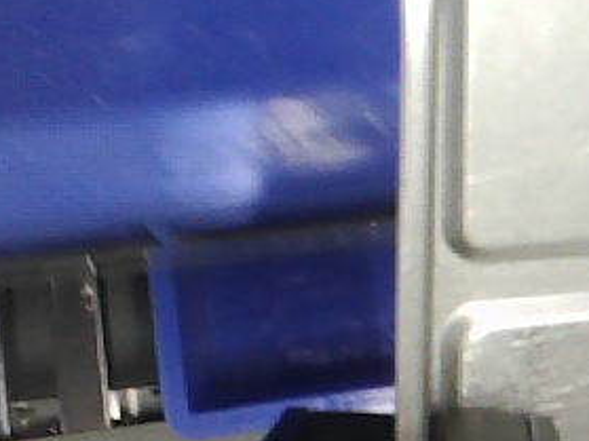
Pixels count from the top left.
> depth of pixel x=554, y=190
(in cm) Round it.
It's roughly 13cm from the lens.
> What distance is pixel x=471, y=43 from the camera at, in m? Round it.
About 0.12m from the camera.
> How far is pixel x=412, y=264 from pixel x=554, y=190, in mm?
roughly 22mm
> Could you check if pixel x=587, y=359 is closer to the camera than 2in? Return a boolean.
False
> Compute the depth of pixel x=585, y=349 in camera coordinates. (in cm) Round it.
Its depth is about 13cm.
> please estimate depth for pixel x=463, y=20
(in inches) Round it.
It's 5in away.
